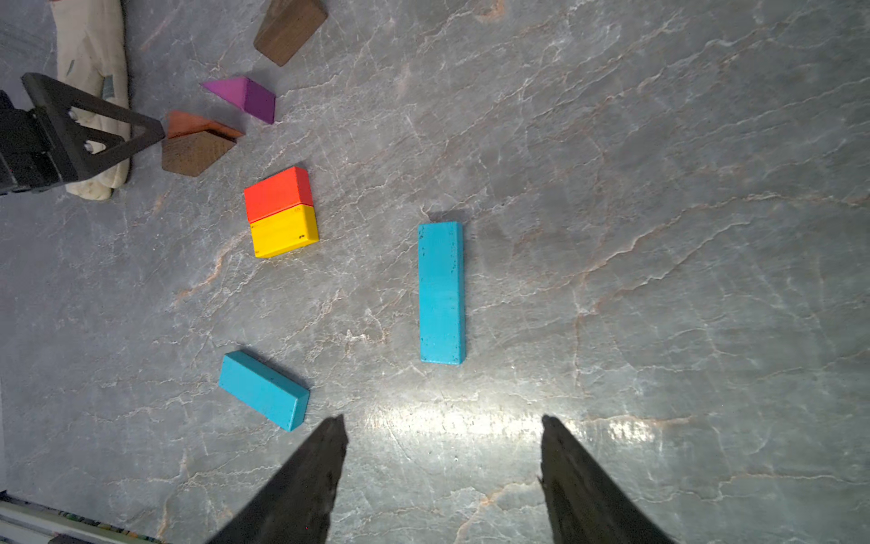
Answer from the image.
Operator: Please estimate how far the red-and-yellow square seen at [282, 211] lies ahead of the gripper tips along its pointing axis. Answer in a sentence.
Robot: For the fingertips to be even with the red-and-yellow square seen at [282, 211], the arm must advance 7.2in.
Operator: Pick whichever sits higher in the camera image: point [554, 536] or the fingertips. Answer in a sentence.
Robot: In the camera image, the fingertips appear higher than point [554, 536].
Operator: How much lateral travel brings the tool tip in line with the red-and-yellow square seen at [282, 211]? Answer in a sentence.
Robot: In the left-right direction, the red-and-yellow square seen at [282, 211] is displaced from the claw by 5.1in to the left.
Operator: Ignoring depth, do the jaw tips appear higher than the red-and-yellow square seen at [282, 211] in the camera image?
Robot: No.
